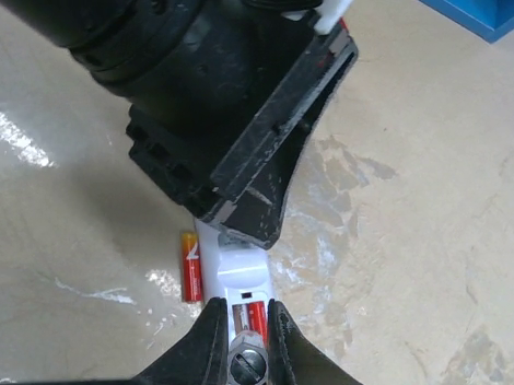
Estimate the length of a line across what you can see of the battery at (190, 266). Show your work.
True span ~ 4.5 cm
Endpoints: (188, 232), (193, 302)
Span in pixels = sqrt((193 - 188)**2 + (302 - 232)**2) = 70 px
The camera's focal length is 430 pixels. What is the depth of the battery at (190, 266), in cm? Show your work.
Distance from the camera = focal length * true span / span in pixels = 430 * 4.5 / 70 = 27.6 cm
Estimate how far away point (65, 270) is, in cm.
24.9
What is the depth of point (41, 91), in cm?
25.8
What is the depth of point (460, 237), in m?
0.364
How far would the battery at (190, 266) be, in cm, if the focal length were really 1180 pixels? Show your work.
Distance from the camera = focal length * true span / span in pixels = 1180 * 4.5 / 70 = 75.9 cm
